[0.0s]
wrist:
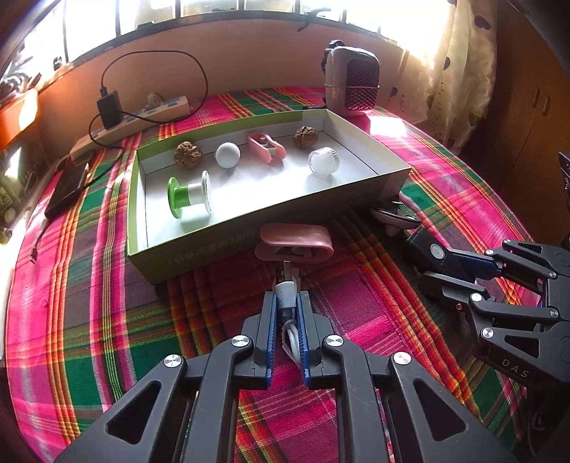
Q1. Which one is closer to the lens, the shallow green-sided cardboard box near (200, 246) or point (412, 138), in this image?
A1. The shallow green-sided cardboard box near (200, 246).

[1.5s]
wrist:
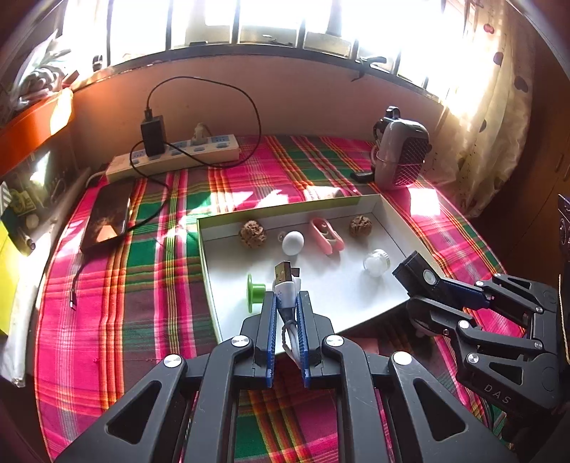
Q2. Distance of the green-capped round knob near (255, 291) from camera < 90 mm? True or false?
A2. False.

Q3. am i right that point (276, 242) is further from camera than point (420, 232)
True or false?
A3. False.

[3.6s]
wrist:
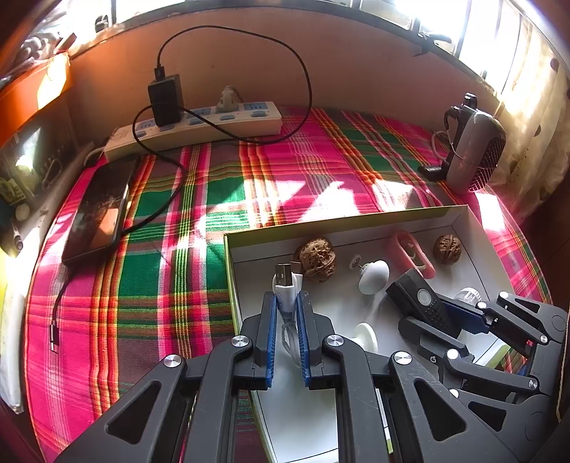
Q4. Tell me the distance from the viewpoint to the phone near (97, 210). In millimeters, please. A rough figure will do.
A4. 160 mm.

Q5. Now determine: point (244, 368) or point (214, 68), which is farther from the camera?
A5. Point (214, 68).

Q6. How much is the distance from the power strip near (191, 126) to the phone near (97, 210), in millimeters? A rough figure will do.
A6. 153 mm.

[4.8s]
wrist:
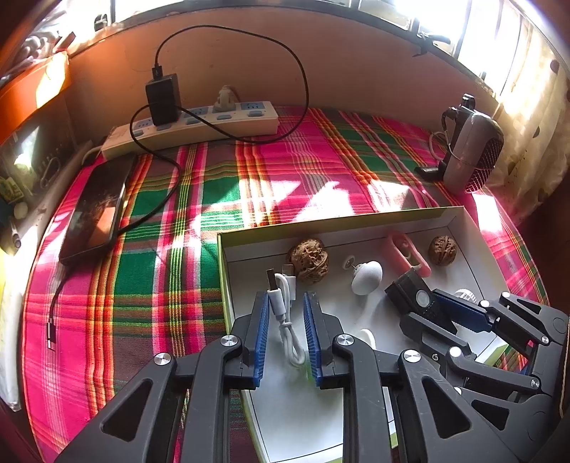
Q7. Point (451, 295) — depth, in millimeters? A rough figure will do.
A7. 127 mm.

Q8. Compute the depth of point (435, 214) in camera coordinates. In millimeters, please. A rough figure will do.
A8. 175 mm.

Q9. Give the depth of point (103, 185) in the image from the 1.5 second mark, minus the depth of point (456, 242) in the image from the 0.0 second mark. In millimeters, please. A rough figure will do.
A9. 121 mm.

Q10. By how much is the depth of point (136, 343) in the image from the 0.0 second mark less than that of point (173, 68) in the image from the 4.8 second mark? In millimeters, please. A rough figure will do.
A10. 137 mm.

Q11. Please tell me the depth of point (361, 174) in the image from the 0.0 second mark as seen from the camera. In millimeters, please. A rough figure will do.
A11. 220 mm.

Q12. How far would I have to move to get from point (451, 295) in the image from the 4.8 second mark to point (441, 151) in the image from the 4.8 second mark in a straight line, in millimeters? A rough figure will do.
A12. 371 mm.

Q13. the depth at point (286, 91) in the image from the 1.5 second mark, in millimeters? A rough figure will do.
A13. 405 mm.

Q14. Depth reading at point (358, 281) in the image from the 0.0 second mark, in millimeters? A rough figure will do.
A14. 144 mm.

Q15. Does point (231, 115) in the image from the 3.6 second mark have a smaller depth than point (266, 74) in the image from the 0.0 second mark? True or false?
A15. True.

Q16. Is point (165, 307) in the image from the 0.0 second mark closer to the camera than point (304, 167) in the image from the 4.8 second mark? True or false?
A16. True.

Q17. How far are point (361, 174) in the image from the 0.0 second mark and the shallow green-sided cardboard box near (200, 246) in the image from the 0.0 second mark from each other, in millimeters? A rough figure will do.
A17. 181 mm.

